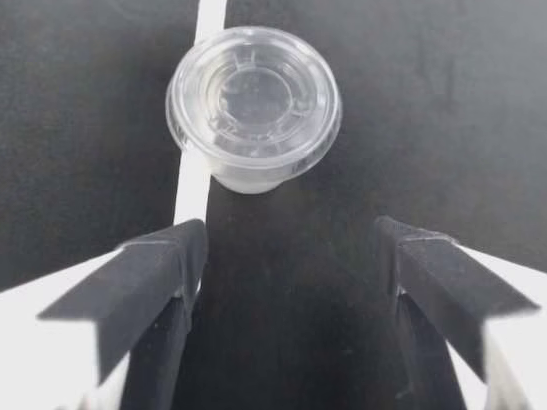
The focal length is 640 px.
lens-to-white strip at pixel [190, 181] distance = 18.9 centimeters.
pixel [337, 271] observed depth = 18.2 centimeters.
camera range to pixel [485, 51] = 21.5 centimeters.
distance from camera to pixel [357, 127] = 20.1 centimeters.
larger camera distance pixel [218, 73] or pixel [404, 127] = Pixel [404, 127].
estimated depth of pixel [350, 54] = 21.1 centimeters.
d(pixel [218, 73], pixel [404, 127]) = 6.9 centimeters.
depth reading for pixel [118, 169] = 18.8 centimeters.
